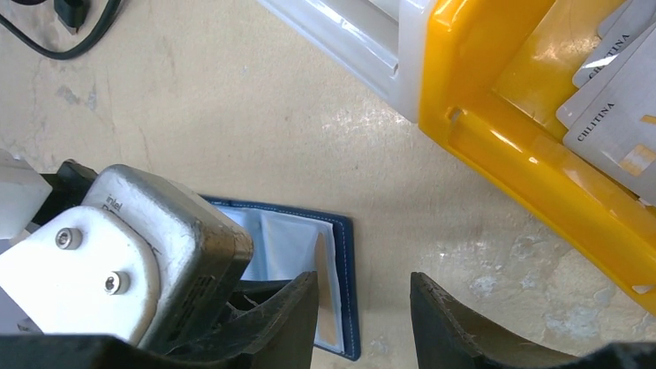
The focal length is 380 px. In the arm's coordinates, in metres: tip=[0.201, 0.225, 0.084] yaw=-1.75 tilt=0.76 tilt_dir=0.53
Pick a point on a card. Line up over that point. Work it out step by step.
Card: pixel (652, 131)
Spot straight below the gripper: (434, 236)
Gap right in the image ~ 0.088 m
Gap up in the image ~ 0.059 m
Image right, in the arm's axes = (cos(yaw), sin(yaw)) = (cos(-1.75), sin(-1.75)) = (-0.178, -0.984)
Image up, in the arm's axes = (-sin(yaw), cos(yaw)) = (0.984, -0.178)
Move = gap right * image right + gap up * image up = 0.088 * (-0.178, -0.984) + 0.059 * (0.984, -0.178) = (0.042, -0.097) m
Target = tip + move = (0.201, 0.225) + (0.042, -0.097) = (0.243, 0.128) m
Length of the move = sqrt(0.042**2 + (-0.097)**2) = 0.106 m
Already lined up (within 0.02 m)? 0.106 >= 0.02, so no
